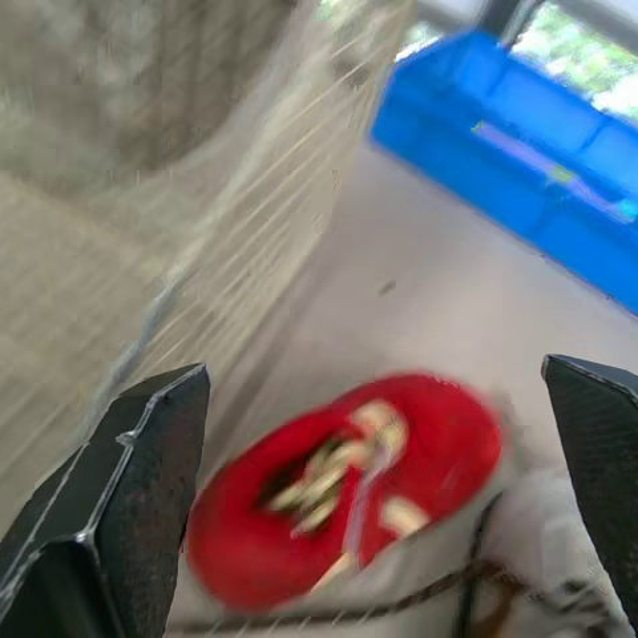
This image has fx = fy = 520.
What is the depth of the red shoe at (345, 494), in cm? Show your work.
Actual span: about 5.9 cm
Edges: (299, 417), (379, 550)
Span in pixels = sqrt((379 - 299)^2 + (550 - 417)^2) = 155 px
Depth = focal length * actual span / span in pixels = 520 * 5.9 / 155 = 19.8 cm
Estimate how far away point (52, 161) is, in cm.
28.9
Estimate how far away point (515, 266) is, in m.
0.38
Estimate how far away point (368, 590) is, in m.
0.21
